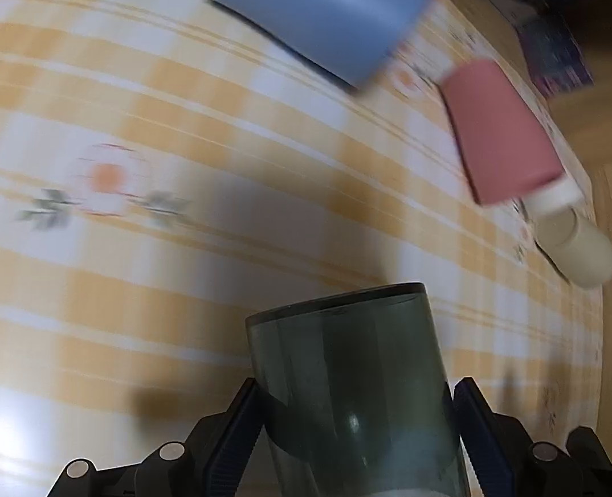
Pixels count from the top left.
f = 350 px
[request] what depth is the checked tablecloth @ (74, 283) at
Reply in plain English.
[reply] 0.11m from the camera.
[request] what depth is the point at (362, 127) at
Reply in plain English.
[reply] 0.20m from the camera.
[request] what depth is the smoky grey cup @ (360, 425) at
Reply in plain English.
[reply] 0.08m from the camera.
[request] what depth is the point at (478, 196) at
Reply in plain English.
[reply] 0.24m from the camera.
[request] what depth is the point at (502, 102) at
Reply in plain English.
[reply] 0.20m from the camera.
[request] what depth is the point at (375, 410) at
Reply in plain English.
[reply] 0.08m from the camera.
